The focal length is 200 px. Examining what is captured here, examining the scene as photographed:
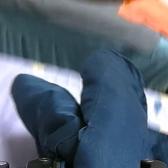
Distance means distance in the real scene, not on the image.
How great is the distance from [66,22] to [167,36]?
0.46m

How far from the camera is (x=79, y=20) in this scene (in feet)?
2.69

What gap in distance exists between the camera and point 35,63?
1036 mm

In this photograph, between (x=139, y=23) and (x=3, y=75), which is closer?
(x=3, y=75)

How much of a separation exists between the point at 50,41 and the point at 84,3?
23.7 centimetres

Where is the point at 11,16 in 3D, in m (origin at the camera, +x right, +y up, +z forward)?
(-0.349, 0.327, 0.881)

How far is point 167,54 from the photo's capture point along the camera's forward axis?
2.809 feet

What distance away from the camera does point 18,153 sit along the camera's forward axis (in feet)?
1.18

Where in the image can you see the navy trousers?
(111, 124)

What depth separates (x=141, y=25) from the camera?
0.82m

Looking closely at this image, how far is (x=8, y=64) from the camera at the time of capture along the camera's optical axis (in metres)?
0.50

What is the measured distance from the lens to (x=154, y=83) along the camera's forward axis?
1.05 meters

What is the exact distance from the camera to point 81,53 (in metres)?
0.92

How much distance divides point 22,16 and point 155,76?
2.376 ft

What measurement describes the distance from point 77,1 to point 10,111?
0.63 meters

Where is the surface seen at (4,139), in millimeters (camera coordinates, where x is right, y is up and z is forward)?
(-162, -109, 370)

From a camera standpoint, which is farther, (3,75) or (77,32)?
(77,32)
